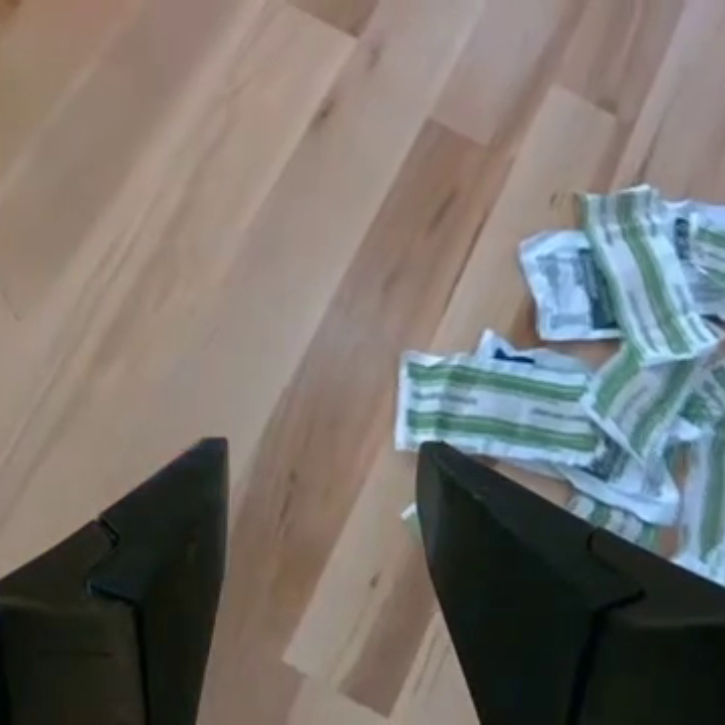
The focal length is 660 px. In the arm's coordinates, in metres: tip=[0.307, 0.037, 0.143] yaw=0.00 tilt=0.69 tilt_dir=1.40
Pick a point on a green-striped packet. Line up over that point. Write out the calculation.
Green-striped packet: pixel (669, 333)
Spot straight below the gripper: (244, 541)
Offset right in the image ≈ 0.172 m
Offset up in the image ≈ 0.083 m
Image right, in the arm's axes = (cos(yaw), sin(yaw)) = (cos(0.00), sin(0.00)) = (1.000, 0.000)
Image up, in the arm's axes = (-sin(yaw), cos(yaw)) = (0.000, 1.000)
Move = offset right · image right + offset up · image up = 0.172 · (1.000, 0.000) + 0.083 · (0.000, 1.000) = (0.172, 0.083) m
Goal = tip + move = (0.307, 0.037) + (0.172, 0.083) = (0.479, 0.120) m
Length of the move = √(0.172² + 0.083²) = 0.191 m
Lined up before moving (within 0.02 m)? 0.191 ≥ 0.02, so no
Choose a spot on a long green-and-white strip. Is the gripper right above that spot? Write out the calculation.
Long green-and-white strip: pixel (494, 405)
Spot straight below the gripper: (244, 541)
Offset right in the image ≈ 0.096 m
Offset up in the image ≈ 0.052 m
Image right, in the arm's axes = (cos(yaw), sin(yaw)) = (cos(0.00), sin(0.00)) = (1.000, 0.000)
Image up, in the arm's axes = (-sin(yaw), cos(yaw)) = (0.000, 1.000)
Move = offset right · image right + offset up · image up = 0.096 · (1.000, 0.000) + 0.052 · (0.000, 1.000) = (0.096, 0.052) m
Goal = tip + move = (0.307, 0.037) + (0.096, 0.052) = (0.403, 0.089) m
Length of the move = √(0.096² + 0.052²) = 0.109 m
Lined up (within 0.02 m)? 0.109 ≥ 0.02, so no
